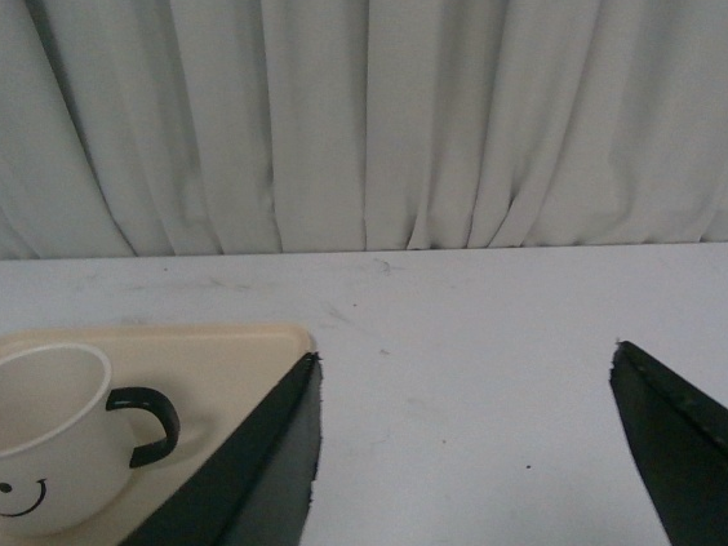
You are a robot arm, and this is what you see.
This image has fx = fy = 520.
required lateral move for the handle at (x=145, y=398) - Left
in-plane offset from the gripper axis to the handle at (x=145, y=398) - Left 0.169m, down 0.175m
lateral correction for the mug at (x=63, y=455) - Left
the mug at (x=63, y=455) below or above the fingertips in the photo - Below
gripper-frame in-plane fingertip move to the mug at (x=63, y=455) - Left 0.200m, down 0.179m
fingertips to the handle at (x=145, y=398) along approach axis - 0.151m
